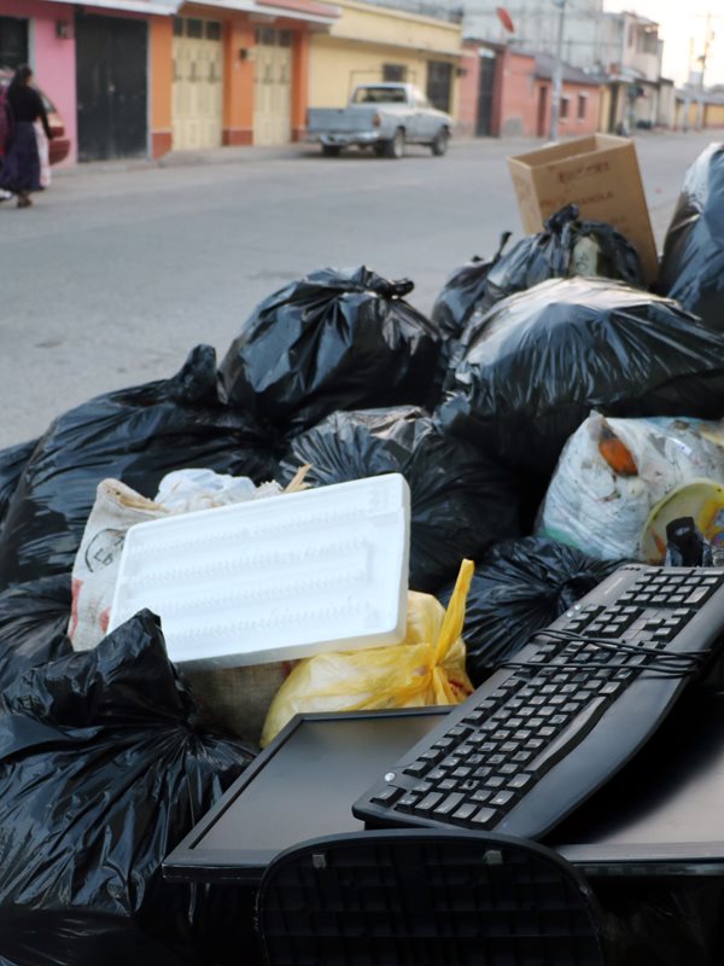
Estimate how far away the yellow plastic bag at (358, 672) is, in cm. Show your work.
Opposite edges: (260, 745), (464, 622)
Physical size: about 32.5 cm
Size in the image = sqrt((464 - 260)^2 + (745 - 622)^2) = 238 px
Focal length: about 1250 px
Distance from the camera = focal length * physical size / size in the image = 1250 * 32.5 / 238 = 170.7 cm
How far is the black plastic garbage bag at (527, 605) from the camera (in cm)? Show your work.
Opposite edges: (473, 685), (617, 563)
Physical size: about 33.2 cm
Size in the image = sqrt((617 - 473)^2 + (685 - 563)^2) = 189 px
Distance from the camera = focal length * physical size / size in the image = 1250 * 33.2 / 189 = 219.6 cm
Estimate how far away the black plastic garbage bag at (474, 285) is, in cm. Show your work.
Opposite edges: (511, 231), (444, 335)
Physical size: about 39.4 cm
Size in the image = sqrt((511 - 444)^2 + (335 - 231)^2) = 124 px
Distance from the camera = focal length * physical size / size in the image = 1250 * 39.4 / 124 = 397.2 cm
